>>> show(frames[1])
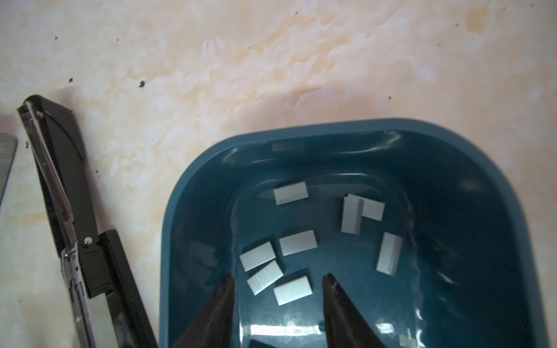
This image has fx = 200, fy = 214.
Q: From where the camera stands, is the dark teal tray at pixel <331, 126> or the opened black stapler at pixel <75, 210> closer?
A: the dark teal tray
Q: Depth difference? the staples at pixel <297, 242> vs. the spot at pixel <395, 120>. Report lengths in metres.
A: 0.059 metres
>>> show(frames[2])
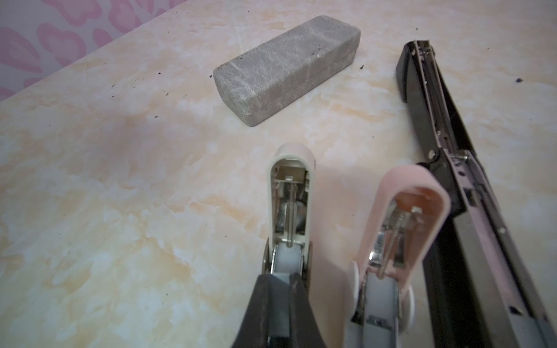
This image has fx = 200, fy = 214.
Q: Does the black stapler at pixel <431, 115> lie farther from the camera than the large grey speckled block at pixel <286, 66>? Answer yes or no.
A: no
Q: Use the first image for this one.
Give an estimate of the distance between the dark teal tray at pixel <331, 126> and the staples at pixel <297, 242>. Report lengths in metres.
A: 0.089 metres
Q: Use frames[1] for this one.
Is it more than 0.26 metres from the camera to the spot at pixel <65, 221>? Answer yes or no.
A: no
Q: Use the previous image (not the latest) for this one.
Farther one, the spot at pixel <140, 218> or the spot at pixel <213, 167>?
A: the spot at pixel <140, 218>
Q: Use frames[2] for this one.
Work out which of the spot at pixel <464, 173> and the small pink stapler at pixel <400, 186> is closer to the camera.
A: the small pink stapler at pixel <400, 186>
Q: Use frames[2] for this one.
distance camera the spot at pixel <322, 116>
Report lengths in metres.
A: 0.197 metres
